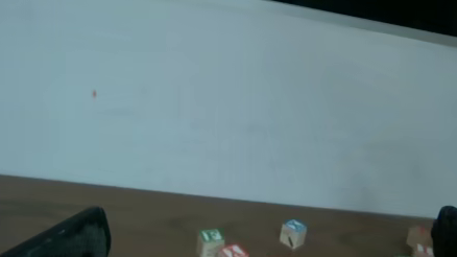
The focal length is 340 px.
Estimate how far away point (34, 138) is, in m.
0.590
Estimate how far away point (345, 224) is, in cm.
64.2
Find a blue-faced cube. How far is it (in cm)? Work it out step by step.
Location: (292, 233)
Edges: (289, 247), (296, 220)
Size in pixels = √((296 - 289)² + (247 - 220)²) = 28 px
Real size ≈ 4.2 cm
Depth = focal length · real size / size in pixels = 340 · 4.2 / 28 = 51.0 cm
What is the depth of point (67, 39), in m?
0.564
